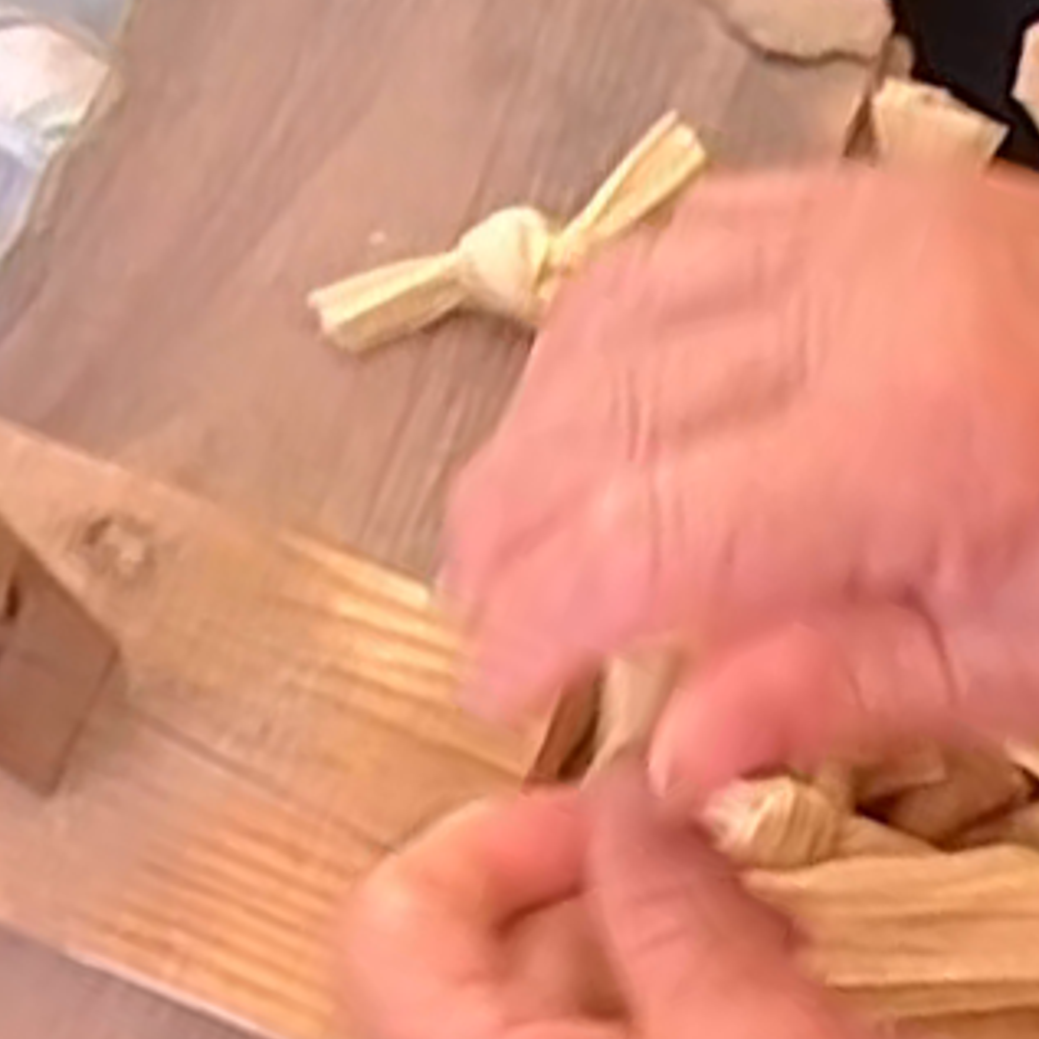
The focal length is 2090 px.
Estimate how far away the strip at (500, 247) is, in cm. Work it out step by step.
Endpoints: (333, 344), (708, 156)
Physical span ≈ 8.5 cm
Span in pixels = √((708 − 333)² + (344 − 156)²) = 419 px
Distance from the camera = focal length × physical span / span in pixels = 2090 × 8.5 / 419 = 42.4 cm
